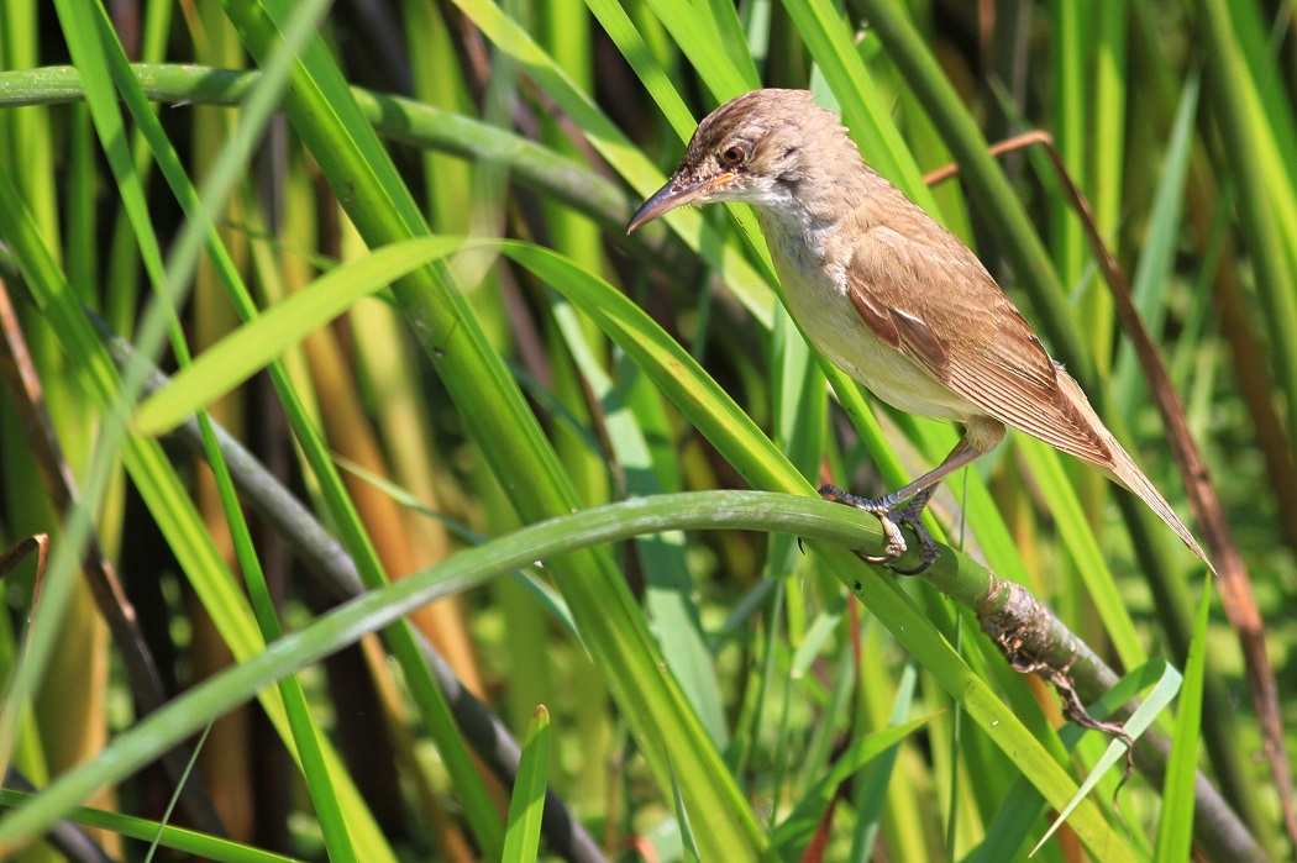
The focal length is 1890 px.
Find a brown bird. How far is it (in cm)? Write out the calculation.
Position in the image: (891, 299)
Edges: (712, 112), (1198, 556)
Size in the image = √((1198 - 712)² + (556 - 112)²) = 658 px
Actual size ≈ 14.3 cm
Depth = focal length · actual size / size in the image = 1890 · 14.3 / 658 = 41.1 cm
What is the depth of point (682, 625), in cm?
40.6
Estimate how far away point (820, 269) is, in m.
0.406
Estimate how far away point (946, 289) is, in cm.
42.2
